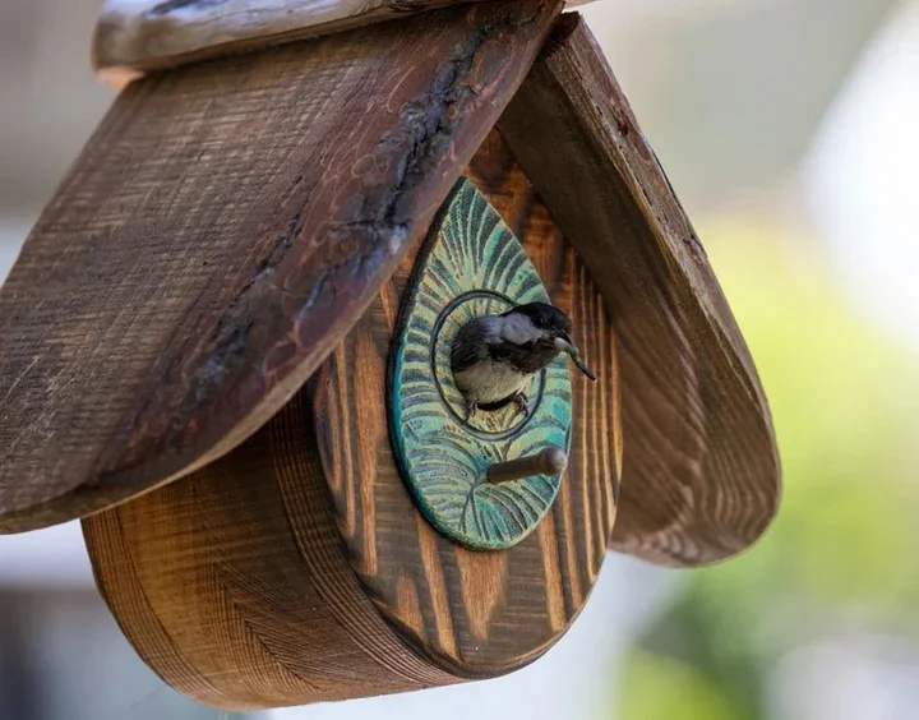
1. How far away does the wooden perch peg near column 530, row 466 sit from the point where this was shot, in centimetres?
The range from the camera to the wooden perch peg near column 530, row 466 is 74.6 centimetres.
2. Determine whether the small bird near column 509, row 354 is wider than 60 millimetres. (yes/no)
no
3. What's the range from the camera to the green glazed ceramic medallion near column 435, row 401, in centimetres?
Seen from the camera, the green glazed ceramic medallion near column 435, row 401 lies at a depth of 76.2 centimetres.
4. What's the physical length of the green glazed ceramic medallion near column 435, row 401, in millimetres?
A ruler laid along the green glazed ceramic medallion near column 435, row 401 would read about 120 millimetres.
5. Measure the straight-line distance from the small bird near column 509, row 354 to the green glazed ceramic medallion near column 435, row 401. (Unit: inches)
The real-world distance between the small bird near column 509, row 354 and the green glazed ceramic medallion near column 435, row 401 is approximately 1.2 inches.
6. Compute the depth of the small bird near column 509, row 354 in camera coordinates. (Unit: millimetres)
The estimated depth of the small bird near column 509, row 354 from the camera is 753 millimetres.
